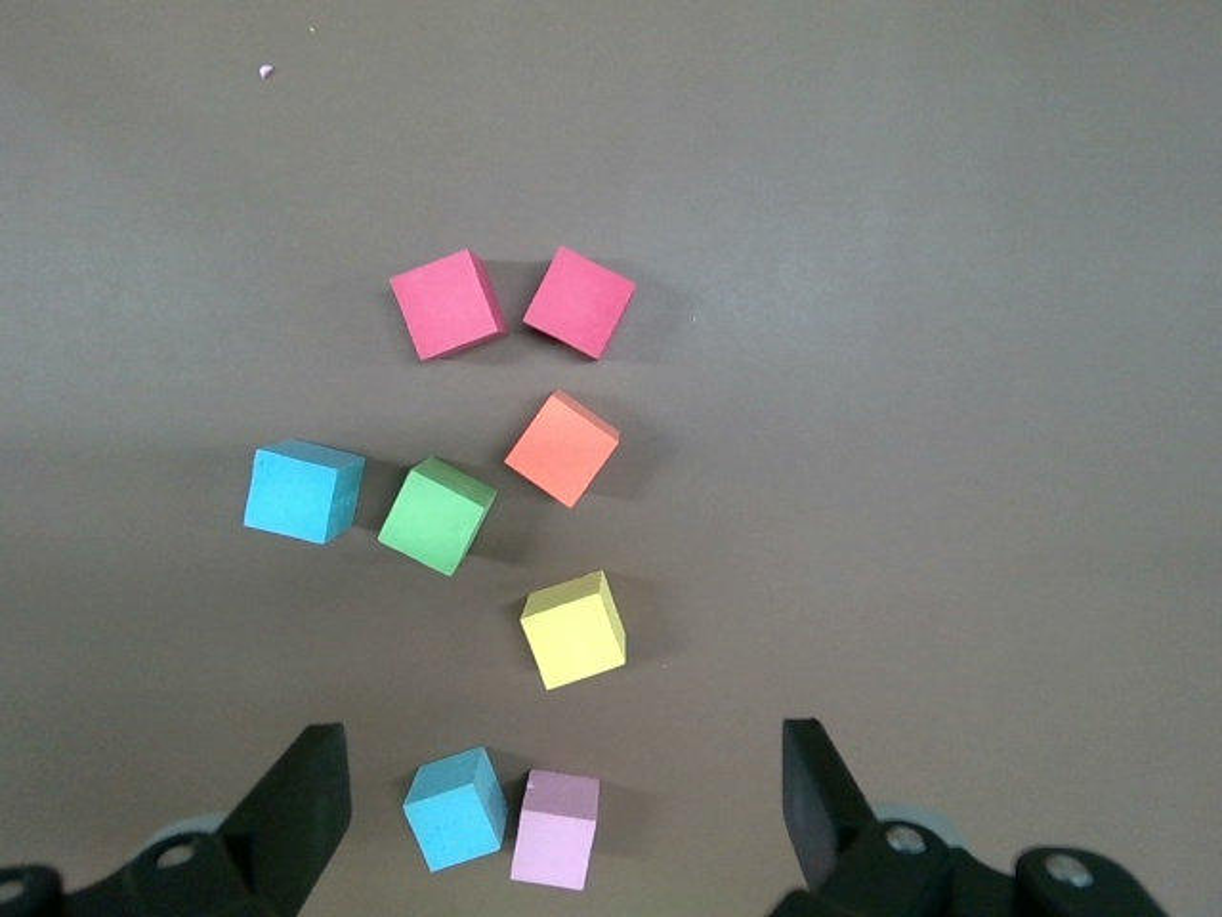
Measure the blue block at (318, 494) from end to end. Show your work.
True size ≈ 7.6 cm
Edges: (251, 480), (356, 502)
Size in pixels = √((356 - 251)² + (502 - 480)²) = 107 px
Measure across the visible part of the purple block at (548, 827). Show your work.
True size ≈ 5.7 cm
Edges: (521, 823), (592, 836)
Size in pixels = √((592 - 521)² + (836 - 823)²) = 72 px
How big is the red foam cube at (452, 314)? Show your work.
True size ≈ 6.4 cm
Edges: (432, 261), (465, 349)
Size in pixels = √((465 - 432)² + (349 - 261)²) = 94 px
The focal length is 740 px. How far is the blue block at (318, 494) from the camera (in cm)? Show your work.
Distance = focal length · true size / size in pixels = 740 · 7.6 / 107 = 52.6 cm
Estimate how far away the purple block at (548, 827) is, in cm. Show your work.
Distance = focal length · true size / size in pixels = 740 · 5.7 / 72 = 58.6 cm
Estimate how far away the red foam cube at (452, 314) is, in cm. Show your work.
Distance = focal length · true size / size in pixels = 740 · 6.4 / 94 = 50.4 cm
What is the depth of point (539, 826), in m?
0.57
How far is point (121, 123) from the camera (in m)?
0.55
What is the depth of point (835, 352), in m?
0.57
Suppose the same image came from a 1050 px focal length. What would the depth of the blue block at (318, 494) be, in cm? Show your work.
Distance = focal length · true size / size in pixels = 1050 · 7.6 / 107 = 74.6 cm
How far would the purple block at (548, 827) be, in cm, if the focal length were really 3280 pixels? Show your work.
Distance = focal length · true size / size in pixels = 3280 · 5.7 / 72 = 259.7 cm
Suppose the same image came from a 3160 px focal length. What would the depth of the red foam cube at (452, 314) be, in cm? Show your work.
Distance = focal length · true size / size in pixels = 3160 · 6.4 / 94 = 215.1 cm
